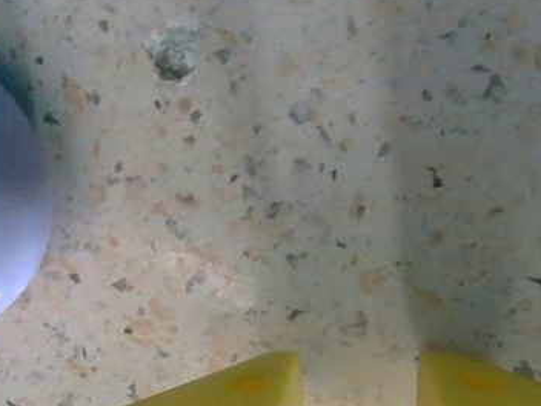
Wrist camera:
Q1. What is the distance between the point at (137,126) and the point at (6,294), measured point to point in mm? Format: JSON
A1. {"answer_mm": 32}

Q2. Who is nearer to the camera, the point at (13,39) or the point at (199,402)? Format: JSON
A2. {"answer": "point at (199,402)"}

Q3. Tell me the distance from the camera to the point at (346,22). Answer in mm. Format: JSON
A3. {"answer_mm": 82}

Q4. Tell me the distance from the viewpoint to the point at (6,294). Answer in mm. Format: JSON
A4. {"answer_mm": 98}

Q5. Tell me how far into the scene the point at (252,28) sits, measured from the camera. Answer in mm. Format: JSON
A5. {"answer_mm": 86}

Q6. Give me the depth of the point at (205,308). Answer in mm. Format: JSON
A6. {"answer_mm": 104}

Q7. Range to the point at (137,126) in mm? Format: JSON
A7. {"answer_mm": 97}

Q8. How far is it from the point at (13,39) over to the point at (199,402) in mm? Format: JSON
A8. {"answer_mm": 63}

